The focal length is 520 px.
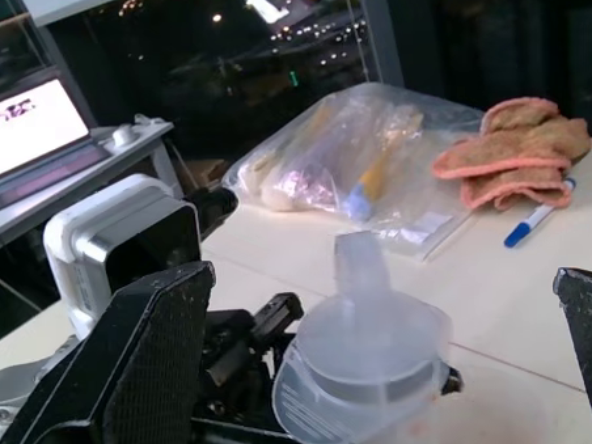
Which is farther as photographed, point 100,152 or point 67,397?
point 100,152

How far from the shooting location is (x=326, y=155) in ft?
2.495

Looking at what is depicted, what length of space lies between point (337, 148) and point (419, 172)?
135 mm

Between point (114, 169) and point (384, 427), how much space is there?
1345 mm

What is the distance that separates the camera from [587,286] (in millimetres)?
87

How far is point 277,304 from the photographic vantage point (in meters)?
0.211

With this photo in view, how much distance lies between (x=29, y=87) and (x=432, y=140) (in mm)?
1113

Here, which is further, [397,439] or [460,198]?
[460,198]

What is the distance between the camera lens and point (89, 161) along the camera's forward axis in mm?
1353

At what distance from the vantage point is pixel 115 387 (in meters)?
0.062

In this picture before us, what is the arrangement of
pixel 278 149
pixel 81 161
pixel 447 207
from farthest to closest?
pixel 81 161, pixel 278 149, pixel 447 207

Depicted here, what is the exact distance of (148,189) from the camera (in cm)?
18.6

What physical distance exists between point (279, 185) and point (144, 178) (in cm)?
55.4

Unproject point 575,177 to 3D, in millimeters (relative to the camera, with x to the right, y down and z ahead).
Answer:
(327, -52, 603)

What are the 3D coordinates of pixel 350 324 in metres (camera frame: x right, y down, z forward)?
(0.014, 0.027, 0.136)

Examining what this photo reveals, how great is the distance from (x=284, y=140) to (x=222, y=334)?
0.650m

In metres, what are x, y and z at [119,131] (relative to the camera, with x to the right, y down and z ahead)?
(-0.470, -0.241, 1.406)

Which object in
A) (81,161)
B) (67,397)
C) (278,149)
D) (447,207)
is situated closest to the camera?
(67,397)

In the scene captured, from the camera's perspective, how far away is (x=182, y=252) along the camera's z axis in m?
0.185

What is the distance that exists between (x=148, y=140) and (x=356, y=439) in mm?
1381

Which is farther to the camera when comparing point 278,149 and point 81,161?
point 81,161

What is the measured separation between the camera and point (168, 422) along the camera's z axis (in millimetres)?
76

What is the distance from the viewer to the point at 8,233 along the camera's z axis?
118.5cm
